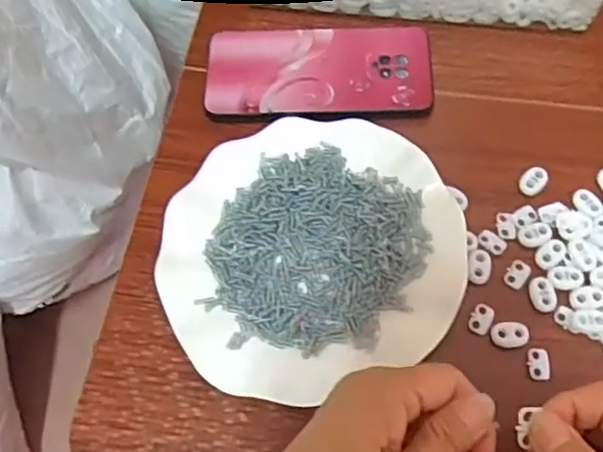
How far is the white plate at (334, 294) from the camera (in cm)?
39.2
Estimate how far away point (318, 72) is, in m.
0.452
